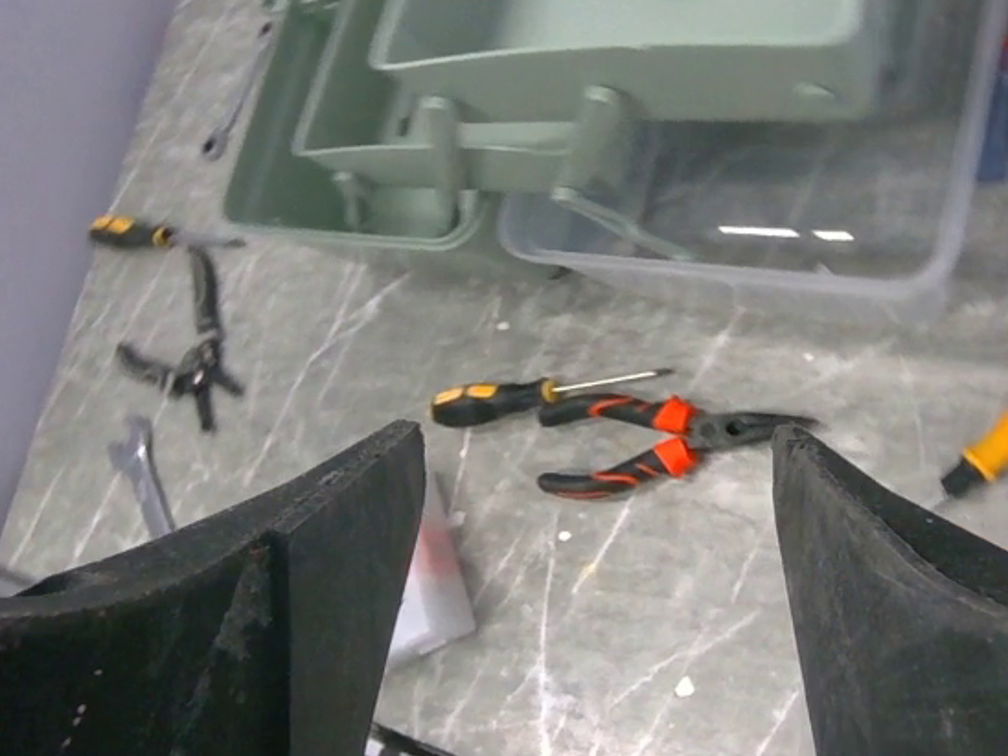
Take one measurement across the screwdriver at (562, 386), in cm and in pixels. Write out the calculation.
Physical span ≈ 14.8 cm
Edge pixels: (430, 413), (659, 368)
Apparent span = √((659 − 430)² + (413 − 368)²) = 233 px
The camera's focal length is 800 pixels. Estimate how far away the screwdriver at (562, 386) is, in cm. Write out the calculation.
Distance from the camera = focal length × physical span / apparent span = 800 × 14.8 / 233 = 50.8 cm
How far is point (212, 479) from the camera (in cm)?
61.0
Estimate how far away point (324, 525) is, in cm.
9.9
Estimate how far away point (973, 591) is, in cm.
7.1
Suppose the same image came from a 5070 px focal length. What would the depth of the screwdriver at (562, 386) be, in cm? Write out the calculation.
Distance from the camera = focal length × physical span / apparent span = 5070 × 14.8 / 233 = 322.0 cm
